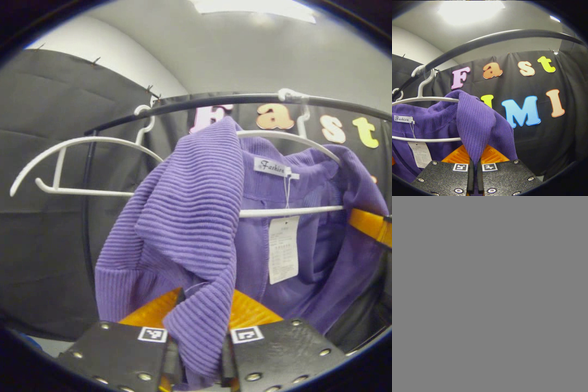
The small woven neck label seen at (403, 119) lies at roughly 10.7 centimetres from the camera.
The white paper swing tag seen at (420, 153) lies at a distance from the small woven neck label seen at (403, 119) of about 9.9 centimetres.
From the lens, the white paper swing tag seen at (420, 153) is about 10.7 centimetres away.
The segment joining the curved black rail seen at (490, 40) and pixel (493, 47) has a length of 255.3 centimetres.
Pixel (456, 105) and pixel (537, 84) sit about 83.9 centimetres from each other.
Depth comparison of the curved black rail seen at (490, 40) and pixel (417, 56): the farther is pixel (417, 56).
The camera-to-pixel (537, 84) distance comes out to 77.2 centimetres.
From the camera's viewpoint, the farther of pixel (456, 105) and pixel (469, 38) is pixel (469, 38).
